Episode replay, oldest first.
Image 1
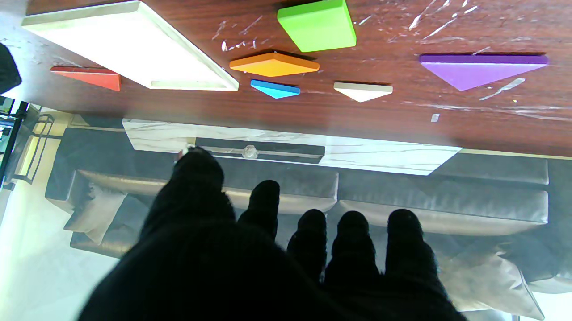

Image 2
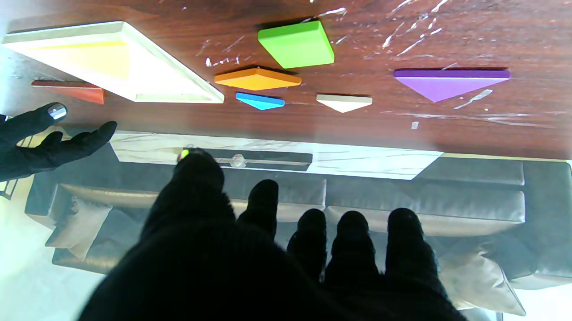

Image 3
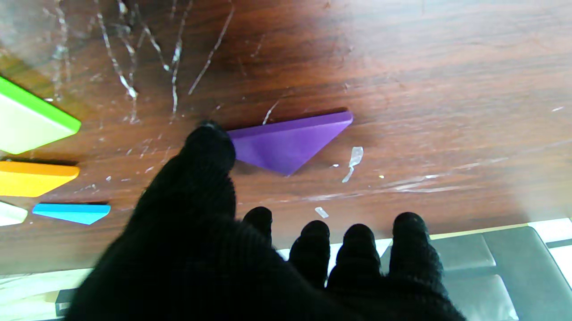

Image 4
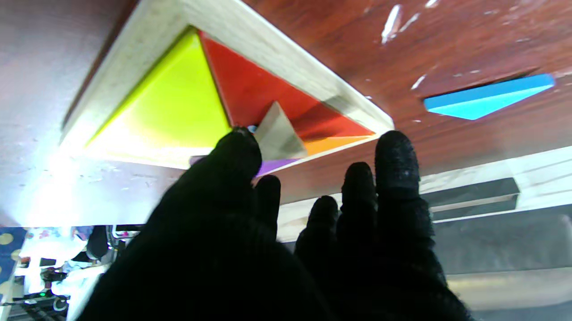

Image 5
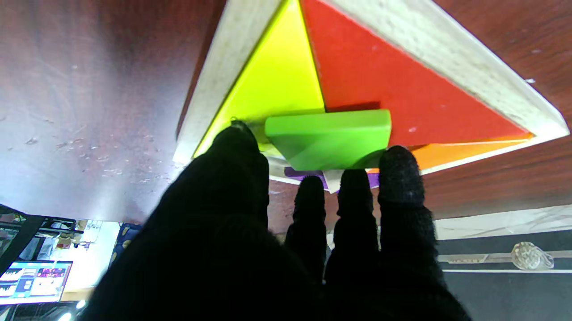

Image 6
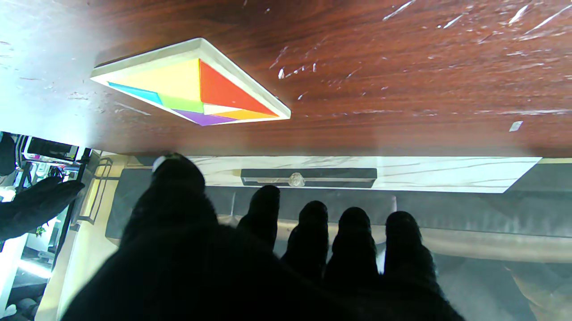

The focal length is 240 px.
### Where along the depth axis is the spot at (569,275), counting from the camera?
roughly 43.4 cm

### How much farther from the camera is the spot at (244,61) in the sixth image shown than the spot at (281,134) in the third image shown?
4.7 cm

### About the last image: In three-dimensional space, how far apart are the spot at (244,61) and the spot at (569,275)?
roughly 66.8 cm

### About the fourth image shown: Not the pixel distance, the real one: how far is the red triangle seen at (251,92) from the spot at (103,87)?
roughly 5.9 cm

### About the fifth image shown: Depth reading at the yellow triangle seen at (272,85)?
roughly 8.9 cm

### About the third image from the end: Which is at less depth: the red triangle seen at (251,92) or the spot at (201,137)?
the red triangle seen at (251,92)

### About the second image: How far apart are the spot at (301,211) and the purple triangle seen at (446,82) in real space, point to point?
roughly 47.0 cm

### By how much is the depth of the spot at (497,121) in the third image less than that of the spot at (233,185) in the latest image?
55.9 cm

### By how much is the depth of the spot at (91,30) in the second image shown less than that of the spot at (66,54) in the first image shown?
10.2 cm

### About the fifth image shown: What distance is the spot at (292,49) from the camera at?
roughly 7.3 cm

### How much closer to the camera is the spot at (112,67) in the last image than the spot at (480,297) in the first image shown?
29.4 cm

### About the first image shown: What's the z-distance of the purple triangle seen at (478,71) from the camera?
roughly 21.6 cm

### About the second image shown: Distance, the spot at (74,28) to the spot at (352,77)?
roughly 25.0 cm

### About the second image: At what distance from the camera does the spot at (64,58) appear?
roughly 24.2 cm

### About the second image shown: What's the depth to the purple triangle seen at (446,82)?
roughly 23.2 cm

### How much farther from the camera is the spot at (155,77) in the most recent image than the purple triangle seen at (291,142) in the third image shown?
6.6 cm

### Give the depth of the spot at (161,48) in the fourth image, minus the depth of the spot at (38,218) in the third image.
-16.5 cm

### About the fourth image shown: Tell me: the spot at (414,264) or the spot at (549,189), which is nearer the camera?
the spot at (414,264)

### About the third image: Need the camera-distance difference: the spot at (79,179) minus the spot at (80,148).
roughly 3.1 cm

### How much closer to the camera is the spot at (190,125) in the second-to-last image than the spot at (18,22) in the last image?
5.6 cm

